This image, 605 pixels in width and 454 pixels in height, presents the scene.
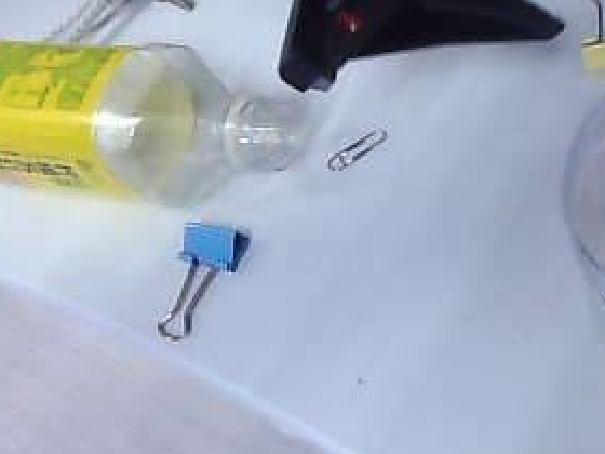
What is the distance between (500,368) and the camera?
1.082 ft

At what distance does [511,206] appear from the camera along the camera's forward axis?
0.36 m

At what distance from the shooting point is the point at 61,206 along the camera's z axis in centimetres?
45.9

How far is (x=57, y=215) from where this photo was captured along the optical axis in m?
0.46

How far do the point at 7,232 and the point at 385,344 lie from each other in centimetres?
20.0

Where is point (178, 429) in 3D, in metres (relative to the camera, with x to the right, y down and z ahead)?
(-0.053, 0.087, 0.440)

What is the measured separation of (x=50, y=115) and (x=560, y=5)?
21.8 centimetres

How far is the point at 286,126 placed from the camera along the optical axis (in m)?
0.40

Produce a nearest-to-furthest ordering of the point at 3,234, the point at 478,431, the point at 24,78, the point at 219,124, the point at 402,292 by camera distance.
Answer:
the point at 478,431
the point at 402,292
the point at 219,124
the point at 24,78
the point at 3,234

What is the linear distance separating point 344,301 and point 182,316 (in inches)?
2.69

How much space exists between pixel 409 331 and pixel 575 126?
104mm

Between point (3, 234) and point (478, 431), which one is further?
point (3, 234)

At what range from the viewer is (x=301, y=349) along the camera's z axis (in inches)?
14.42

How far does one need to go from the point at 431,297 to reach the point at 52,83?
0.592 ft

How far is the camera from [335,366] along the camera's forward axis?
0.36 meters

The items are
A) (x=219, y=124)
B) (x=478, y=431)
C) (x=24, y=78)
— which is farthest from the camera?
(x=24, y=78)

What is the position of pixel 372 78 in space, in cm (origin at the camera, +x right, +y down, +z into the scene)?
(3.1, -6.5, 43.0)

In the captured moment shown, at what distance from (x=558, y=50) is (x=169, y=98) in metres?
0.16

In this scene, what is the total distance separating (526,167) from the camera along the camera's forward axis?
0.37 m

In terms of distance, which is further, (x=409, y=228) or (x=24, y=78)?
(x=24, y=78)

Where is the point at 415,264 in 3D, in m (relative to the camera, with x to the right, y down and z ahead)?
(0.042, 0.014, 0.366)

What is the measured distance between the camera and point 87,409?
46.5 centimetres
